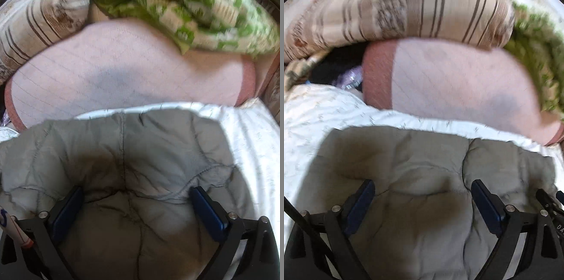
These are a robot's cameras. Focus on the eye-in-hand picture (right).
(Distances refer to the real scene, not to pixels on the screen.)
point-to-point distance the spot at pixel (506, 210)–the spot at pixel (403, 88) = 11.5 in
nearest pick (the spot at pixel (330, 82), the spot at pixel (506, 210)) = the spot at pixel (506, 210)
distance camera to the spot at pixel (474, 188) = 4.0 in
Euclidean distance the spot at pixel (505, 47) to the spot at pixel (474, 188) = 18.8 in
dist the spot at pixel (361, 99) to the spot at pixel (321, 220) = 13.7 in
